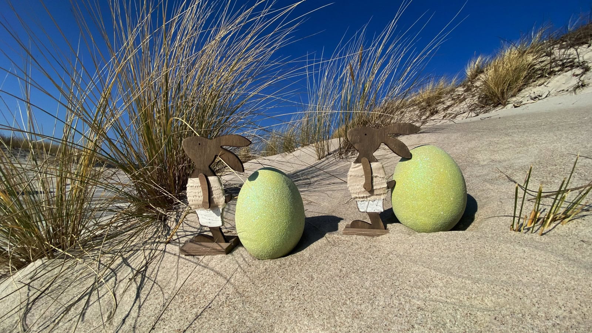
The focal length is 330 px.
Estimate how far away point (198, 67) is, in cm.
70.4
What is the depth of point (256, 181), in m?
0.484
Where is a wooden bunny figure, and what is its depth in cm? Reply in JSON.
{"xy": [211, 191], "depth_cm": 50.8}
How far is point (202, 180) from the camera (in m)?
0.506
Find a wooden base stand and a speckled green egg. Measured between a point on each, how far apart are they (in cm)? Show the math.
Wooden base stand: at (209, 244), depth ≈ 51.7 cm
Speckled green egg: at (269, 214), depth ≈ 46.7 cm
Gap in the image plane ≈ 11.2 cm
Depth gap = 51.7 - 46.7 = 5.0 cm
Distance = sqrt(gap in the image plane^2 + depth gap^2) = sqrt(11.2^2 + 5.0^2) = 12.3 cm
